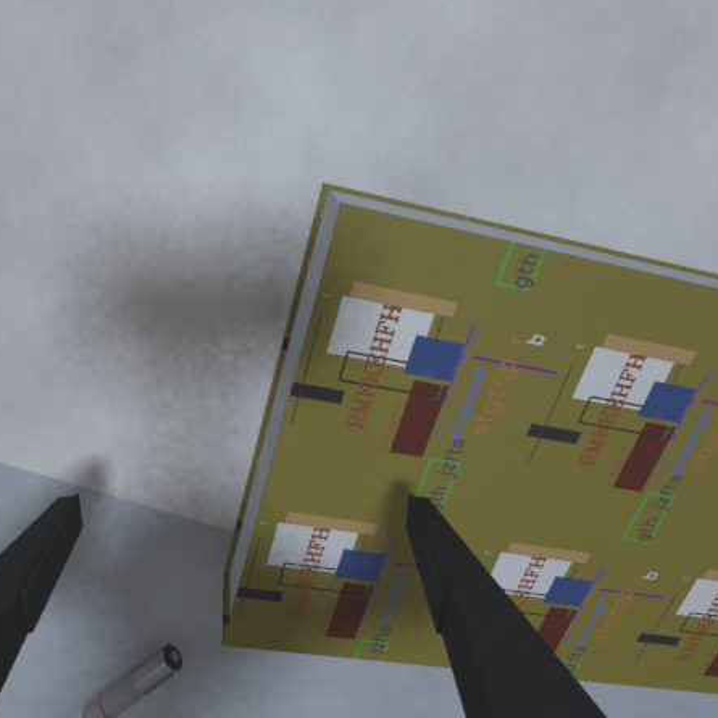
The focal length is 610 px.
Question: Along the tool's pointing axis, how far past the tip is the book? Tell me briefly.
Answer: Approximately 0.017 m.

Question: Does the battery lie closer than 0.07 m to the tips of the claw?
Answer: nope

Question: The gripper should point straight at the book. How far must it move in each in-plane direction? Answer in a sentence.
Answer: Correction is 0.080 m right and 0.007 m up.

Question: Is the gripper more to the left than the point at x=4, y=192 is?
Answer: nope

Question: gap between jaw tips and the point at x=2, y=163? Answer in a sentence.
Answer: It measures 0.111 m.

